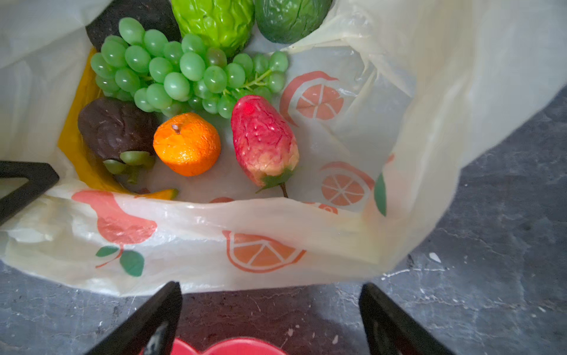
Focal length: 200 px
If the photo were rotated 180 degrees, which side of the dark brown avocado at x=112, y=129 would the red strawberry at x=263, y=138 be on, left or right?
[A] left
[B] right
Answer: [A] left
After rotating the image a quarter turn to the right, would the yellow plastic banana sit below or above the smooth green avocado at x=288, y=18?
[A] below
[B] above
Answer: [B] above
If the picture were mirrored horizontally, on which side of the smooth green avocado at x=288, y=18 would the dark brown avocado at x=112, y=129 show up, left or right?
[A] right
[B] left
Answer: [A] right
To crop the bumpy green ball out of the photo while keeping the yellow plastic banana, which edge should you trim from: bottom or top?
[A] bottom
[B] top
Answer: [B] top
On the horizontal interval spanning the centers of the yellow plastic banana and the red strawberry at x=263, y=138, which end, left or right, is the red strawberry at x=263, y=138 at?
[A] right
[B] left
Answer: [A] right
